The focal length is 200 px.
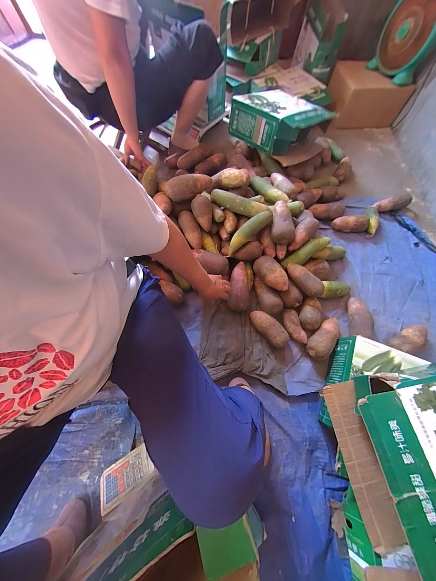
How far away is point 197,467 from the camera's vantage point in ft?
0.72

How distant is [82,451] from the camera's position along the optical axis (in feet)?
1.92

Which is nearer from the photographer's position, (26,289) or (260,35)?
(26,289)

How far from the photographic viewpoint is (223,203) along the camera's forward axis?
0.74 metres

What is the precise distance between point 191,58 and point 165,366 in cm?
108.7

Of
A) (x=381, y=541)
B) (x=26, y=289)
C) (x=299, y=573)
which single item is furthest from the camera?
(x=299, y=573)

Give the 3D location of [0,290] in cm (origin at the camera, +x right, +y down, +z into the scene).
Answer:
(-13.9, 0.0, 12.5)

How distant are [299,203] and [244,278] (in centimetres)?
35.0

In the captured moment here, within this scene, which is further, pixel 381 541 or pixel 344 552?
pixel 344 552

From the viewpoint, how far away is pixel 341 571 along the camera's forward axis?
486mm

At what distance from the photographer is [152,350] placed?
30.0 cm

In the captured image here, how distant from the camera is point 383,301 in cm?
75.8

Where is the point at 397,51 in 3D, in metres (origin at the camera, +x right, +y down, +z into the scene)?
(0.852, -1.135, 0.931)

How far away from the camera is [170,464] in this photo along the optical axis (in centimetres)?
22.8

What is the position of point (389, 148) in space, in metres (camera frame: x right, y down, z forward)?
(0.929, -0.768, 1.061)

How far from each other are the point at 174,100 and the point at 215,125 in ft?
1.22

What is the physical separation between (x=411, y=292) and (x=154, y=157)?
137.8 centimetres

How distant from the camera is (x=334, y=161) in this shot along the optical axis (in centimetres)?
104.2

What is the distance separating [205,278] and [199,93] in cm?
82.9

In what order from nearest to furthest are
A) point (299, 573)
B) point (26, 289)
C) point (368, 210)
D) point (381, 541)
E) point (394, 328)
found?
point (26, 289)
point (381, 541)
point (299, 573)
point (394, 328)
point (368, 210)

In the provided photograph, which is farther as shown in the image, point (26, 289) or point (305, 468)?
point (305, 468)

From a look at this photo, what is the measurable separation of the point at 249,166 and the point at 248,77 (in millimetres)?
712

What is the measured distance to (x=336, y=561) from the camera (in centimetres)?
49.4
